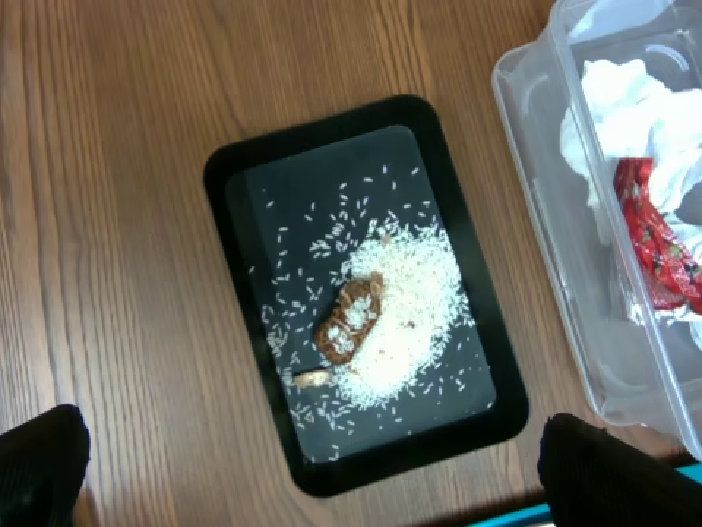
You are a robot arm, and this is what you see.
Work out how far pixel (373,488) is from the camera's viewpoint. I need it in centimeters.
38.7 centimeters
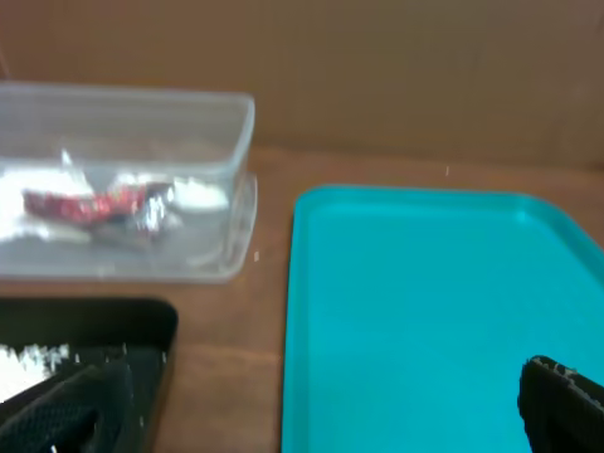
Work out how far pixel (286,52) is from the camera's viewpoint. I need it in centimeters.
52.8 centimeters
